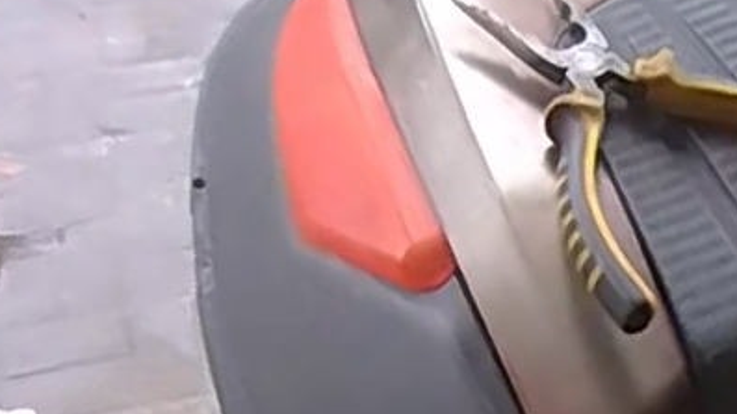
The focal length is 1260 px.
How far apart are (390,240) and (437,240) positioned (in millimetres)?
16

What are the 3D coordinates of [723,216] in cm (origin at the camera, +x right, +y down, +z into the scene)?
(11.6, 0.3, 40.4)

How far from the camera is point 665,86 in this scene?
0.414 metres

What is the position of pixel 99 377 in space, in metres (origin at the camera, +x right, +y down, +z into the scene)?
(-0.418, 0.267, 2.030)

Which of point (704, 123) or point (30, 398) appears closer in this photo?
point (704, 123)

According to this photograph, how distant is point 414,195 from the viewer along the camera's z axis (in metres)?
0.431

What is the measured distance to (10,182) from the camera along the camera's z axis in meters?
2.310

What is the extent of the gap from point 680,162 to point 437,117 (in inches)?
3.42

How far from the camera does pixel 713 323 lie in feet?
1.238

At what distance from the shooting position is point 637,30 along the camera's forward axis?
18.46 inches

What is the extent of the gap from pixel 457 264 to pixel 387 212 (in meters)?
0.033

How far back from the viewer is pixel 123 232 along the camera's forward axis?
222.0 centimetres

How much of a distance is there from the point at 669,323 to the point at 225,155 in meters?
0.230

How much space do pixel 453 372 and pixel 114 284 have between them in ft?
5.893

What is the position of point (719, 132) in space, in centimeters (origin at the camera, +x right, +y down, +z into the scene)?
(12.1, -2.6, 42.5)

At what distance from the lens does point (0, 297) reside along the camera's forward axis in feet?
6.953

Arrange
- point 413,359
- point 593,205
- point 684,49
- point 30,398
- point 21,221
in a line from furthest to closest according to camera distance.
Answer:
point 21,221 → point 30,398 → point 684,49 → point 413,359 → point 593,205

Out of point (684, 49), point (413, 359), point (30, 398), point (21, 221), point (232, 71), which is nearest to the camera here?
point (413, 359)

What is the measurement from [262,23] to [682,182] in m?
0.225

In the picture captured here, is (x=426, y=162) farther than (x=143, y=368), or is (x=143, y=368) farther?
(x=143, y=368)

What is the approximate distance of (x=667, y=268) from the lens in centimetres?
38.9

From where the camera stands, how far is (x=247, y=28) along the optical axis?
565 mm
